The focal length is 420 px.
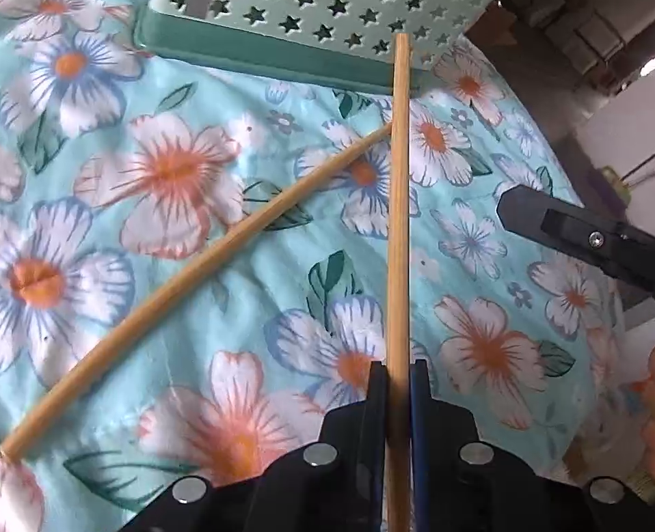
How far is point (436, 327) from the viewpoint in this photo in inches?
7.20

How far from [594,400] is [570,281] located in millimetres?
82

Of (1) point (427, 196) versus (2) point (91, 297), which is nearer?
(2) point (91, 297)

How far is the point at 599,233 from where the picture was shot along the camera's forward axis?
123 mm

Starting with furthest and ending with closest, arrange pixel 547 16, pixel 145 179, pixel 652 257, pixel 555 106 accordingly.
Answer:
pixel 547 16 > pixel 555 106 > pixel 145 179 > pixel 652 257

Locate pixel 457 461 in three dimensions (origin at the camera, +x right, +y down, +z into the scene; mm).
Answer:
(25, 39, 74)

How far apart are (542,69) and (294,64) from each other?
3353 millimetres

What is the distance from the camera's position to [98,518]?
90mm

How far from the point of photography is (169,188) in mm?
149

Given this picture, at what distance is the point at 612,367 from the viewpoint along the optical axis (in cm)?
23.7

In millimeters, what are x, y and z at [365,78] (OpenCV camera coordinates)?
(19, -109, 227)

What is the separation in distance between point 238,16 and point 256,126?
0.057 m

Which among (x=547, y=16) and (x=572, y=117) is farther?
(x=547, y=16)

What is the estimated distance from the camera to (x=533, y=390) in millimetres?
184

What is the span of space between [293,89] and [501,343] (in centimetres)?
16.7

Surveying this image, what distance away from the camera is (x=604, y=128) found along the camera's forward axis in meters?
2.054

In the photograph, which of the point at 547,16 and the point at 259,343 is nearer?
the point at 259,343

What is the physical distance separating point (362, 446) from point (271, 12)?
0.610 feet

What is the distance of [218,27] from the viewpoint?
17.5 cm

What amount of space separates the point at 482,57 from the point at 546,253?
0.213m

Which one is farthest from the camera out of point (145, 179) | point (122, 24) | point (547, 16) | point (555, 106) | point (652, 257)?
point (547, 16)

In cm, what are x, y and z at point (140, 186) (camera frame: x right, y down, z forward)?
(-7.0, -2.9, 14.3)

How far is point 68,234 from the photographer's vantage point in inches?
4.85
